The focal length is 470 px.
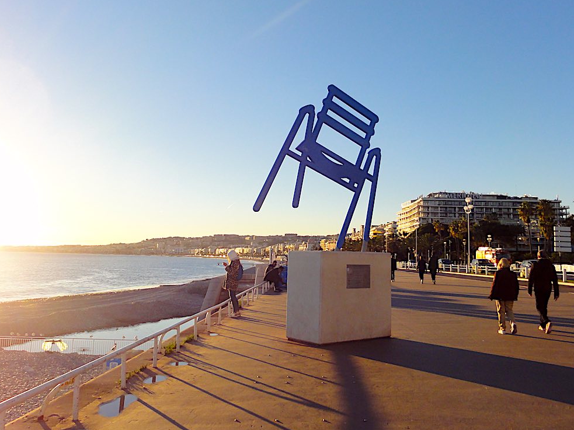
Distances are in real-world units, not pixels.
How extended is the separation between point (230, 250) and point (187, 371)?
5.17 m

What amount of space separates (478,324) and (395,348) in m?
3.71

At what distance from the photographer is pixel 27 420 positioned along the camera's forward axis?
4.94 metres

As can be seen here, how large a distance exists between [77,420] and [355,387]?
2.95 m

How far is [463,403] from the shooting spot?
16.3ft

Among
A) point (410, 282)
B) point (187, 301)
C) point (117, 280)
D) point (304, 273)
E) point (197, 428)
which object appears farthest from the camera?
point (117, 280)

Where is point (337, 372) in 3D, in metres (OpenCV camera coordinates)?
(0.68, 2.07, 6.34)

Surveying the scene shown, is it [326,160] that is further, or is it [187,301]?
[187,301]

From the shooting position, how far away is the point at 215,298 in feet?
74.1

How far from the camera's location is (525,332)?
9.46 meters

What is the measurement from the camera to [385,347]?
798 cm

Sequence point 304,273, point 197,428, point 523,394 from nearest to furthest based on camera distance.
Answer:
point 197,428
point 523,394
point 304,273

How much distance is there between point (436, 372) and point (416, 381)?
59cm

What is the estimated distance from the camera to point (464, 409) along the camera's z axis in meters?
4.77

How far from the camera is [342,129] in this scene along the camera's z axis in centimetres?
937

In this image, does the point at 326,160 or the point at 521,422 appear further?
the point at 326,160

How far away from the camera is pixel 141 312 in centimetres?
3020

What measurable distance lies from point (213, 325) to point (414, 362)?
5449 millimetres

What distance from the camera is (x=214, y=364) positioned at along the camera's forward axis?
23.0 ft

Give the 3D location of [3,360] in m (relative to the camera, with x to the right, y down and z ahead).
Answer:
(-9.21, 4.73, 16.15)

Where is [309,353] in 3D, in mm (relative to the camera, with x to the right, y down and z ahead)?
(357, 2172, 7572)

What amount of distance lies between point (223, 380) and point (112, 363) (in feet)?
26.4

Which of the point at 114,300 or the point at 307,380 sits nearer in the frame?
the point at 307,380
